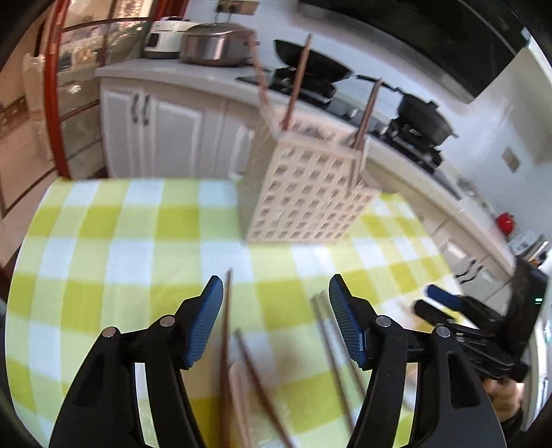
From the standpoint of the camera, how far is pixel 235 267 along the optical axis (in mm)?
232

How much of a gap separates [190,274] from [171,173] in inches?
28.05

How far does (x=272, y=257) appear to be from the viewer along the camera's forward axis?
25.8cm

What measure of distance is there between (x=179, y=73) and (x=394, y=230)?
0.721 m

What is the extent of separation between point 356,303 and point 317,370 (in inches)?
5.50

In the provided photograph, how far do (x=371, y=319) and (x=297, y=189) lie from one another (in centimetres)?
14.6

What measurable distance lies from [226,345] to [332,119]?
515 mm

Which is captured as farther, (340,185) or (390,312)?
(390,312)

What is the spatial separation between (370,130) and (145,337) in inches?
26.30

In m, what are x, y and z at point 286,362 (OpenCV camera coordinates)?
(0.009, 0.131, 0.177)

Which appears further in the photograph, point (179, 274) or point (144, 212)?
point (144, 212)

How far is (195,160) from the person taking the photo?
2.265 ft

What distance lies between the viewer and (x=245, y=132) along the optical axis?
22.33 inches

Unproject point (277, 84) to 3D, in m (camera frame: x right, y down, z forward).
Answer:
(-0.001, -0.477, 0.590)

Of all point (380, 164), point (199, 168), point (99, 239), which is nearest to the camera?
point (99, 239)

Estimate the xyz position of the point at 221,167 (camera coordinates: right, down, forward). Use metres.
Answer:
(-0.187, -0.201, 0.674)

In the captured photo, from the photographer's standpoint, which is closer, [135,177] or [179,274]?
[179,274]

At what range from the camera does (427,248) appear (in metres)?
0.398

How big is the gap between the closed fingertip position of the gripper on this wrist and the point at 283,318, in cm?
9.9

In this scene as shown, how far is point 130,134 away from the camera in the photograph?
0.699 m

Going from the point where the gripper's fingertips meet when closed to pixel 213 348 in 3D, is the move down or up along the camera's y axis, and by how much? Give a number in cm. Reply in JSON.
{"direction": "down", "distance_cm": 7.7}

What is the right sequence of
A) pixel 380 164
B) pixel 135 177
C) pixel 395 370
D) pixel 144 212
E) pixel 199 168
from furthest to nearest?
pixel 135 177 → pixel 199 168 → pixel 380 164 → pixel 144 212 → pixel 395 370

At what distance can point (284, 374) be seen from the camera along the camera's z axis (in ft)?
0.549

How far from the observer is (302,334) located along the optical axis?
202mm

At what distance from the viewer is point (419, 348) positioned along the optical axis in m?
0.062

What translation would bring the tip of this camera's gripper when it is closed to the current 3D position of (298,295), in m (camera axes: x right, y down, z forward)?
(0.024, 0.042, 0.103)

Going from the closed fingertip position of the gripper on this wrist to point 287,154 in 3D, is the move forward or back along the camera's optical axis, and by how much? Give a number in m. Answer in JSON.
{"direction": "forward", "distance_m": 0.035}
